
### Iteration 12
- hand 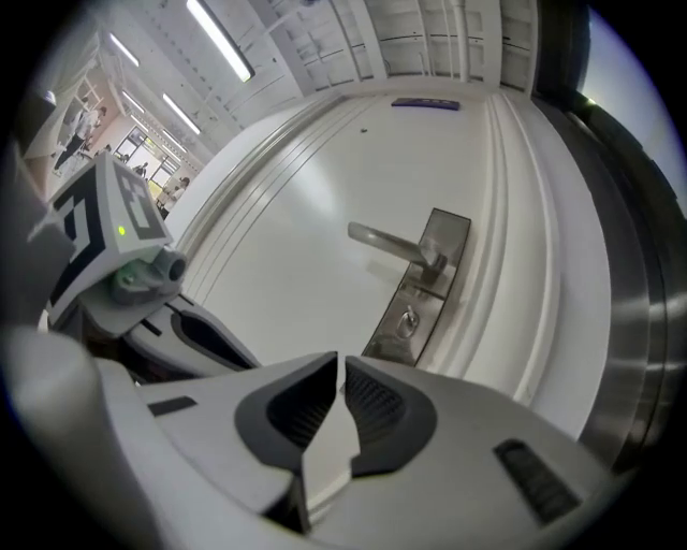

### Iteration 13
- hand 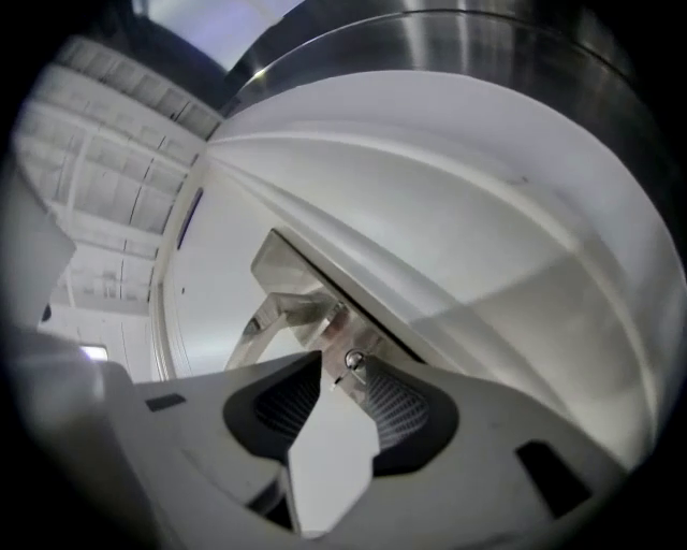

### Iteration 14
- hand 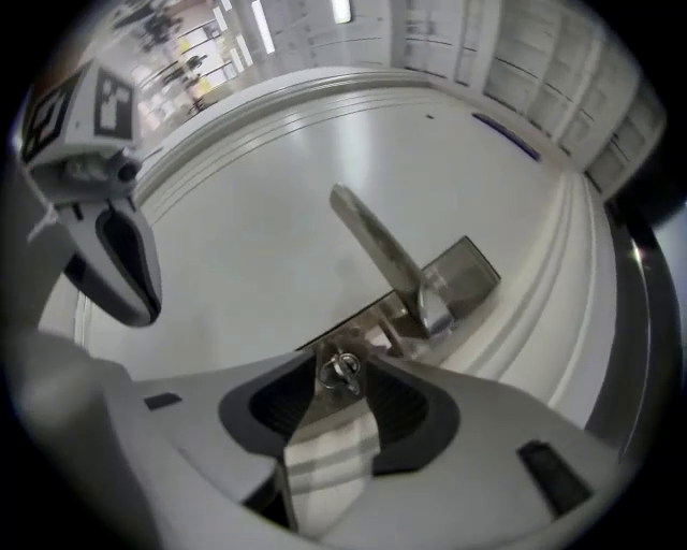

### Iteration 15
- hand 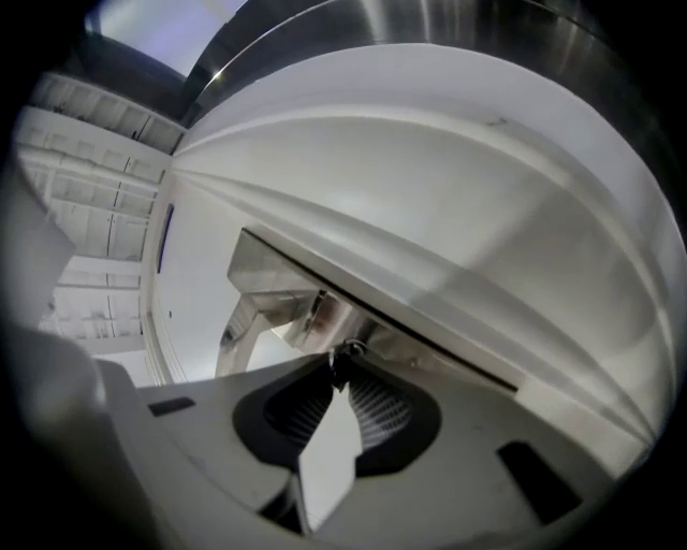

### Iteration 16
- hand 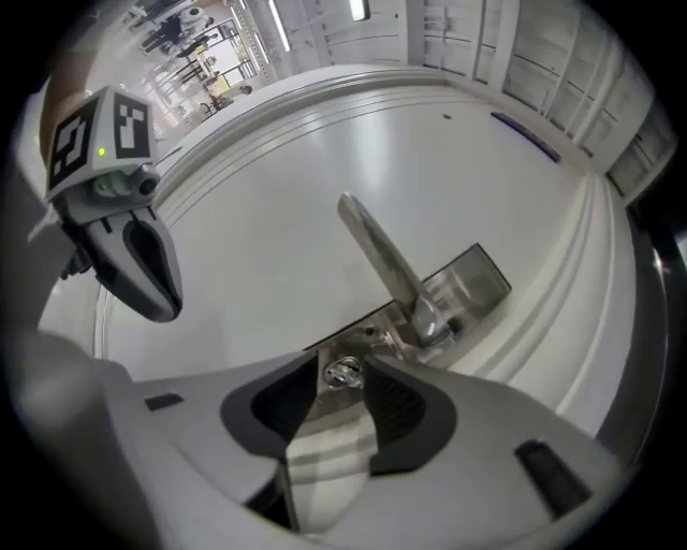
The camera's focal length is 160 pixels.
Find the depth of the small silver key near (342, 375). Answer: 13.4 centimetres
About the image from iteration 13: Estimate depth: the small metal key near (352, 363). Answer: 13.1 centimetres
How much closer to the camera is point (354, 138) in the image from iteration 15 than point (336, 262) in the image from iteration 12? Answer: 20.2 centimetres
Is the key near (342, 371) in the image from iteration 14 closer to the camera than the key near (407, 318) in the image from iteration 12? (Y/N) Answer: Y
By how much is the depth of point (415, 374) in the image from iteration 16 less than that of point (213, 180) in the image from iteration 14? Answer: 20.6 centimetres
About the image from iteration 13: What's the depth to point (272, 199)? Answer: 18.0 centimetres
